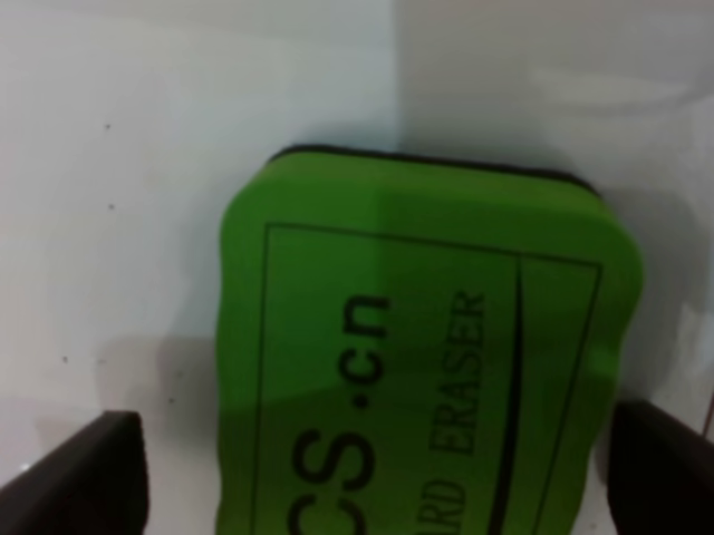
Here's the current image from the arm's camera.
Which is further off, the glossy white whiteboard at (x=145, y=168) or the spot at (x=587, y=223)?
the glossy white whiteboard at (x=145, y=168)
Distance to the spot at (x=27, y=243) exceeds distance to the spot at (x=558, y=309) by how much? Say it as you would aloud.
three centimetres
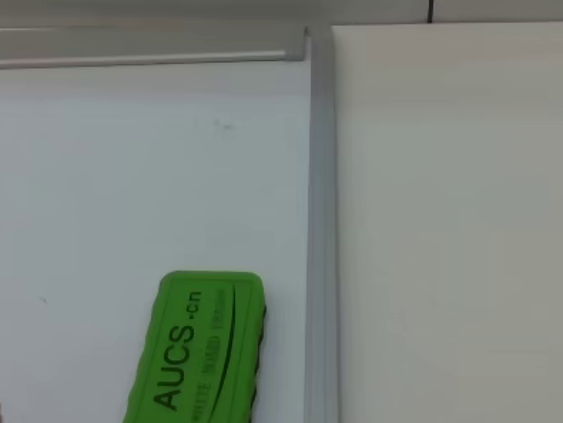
Which is further off, the spot at (x=243, y=64) or the eraser at (x=197, y=368)?
the spot at (x=243, y=64)
